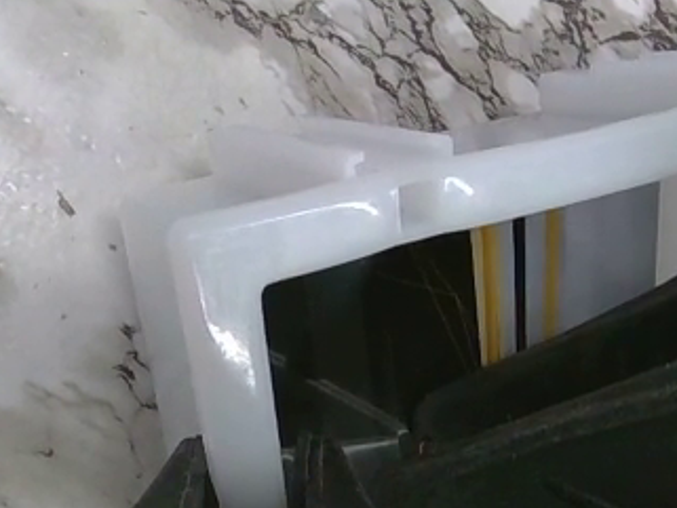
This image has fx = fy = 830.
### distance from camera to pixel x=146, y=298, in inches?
Maybe 7.5 in.

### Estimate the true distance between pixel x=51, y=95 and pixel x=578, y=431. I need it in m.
Straight line: 0.137 m.

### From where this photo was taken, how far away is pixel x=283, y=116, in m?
I'd say 0.218 m.

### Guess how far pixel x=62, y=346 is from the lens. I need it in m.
About 0.193 m.

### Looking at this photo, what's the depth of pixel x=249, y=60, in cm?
Its depth is about 21.5 cm.

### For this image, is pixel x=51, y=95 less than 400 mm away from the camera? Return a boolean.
true

